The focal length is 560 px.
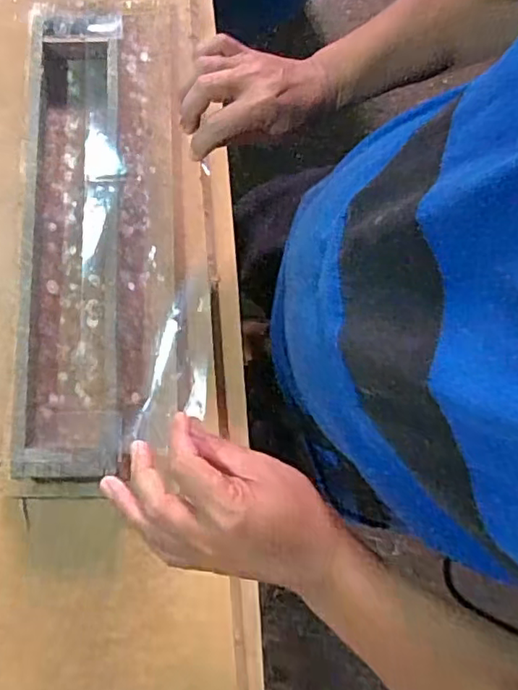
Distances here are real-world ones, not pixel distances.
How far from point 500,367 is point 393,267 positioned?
93 mm

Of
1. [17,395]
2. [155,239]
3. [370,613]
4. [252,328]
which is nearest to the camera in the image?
[370,613]

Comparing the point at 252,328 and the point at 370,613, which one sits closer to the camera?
the point at 370,613

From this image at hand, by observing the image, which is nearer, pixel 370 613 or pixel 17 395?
pixel 370 613

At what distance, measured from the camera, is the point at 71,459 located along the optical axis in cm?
48.3

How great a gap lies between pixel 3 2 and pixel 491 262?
1.814ft

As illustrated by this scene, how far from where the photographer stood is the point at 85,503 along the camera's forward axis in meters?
0.536

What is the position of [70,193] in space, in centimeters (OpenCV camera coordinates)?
(-18.7, -15.1, 51.8)

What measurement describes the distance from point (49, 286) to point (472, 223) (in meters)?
0.373

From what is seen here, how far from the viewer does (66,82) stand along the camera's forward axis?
51.2cm

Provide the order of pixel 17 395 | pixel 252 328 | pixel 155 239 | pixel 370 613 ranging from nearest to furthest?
pixel 370 613 → pixel 17 395 → pixel 155 239 → pixel 252 328

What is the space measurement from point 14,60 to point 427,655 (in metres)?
0.596

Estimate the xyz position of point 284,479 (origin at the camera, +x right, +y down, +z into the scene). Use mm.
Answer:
(10, 79, 424)

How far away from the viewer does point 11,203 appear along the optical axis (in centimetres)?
50.9

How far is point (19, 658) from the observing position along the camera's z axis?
525mm

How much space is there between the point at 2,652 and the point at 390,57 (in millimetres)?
586

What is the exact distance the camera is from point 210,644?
0.565m

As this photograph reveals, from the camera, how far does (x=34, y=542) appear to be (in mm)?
526

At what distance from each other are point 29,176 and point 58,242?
0.071 meters

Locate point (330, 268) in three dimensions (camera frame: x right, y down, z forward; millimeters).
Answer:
(44, -57, 396)

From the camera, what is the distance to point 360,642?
1.410 ft

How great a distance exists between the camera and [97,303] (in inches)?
20.51
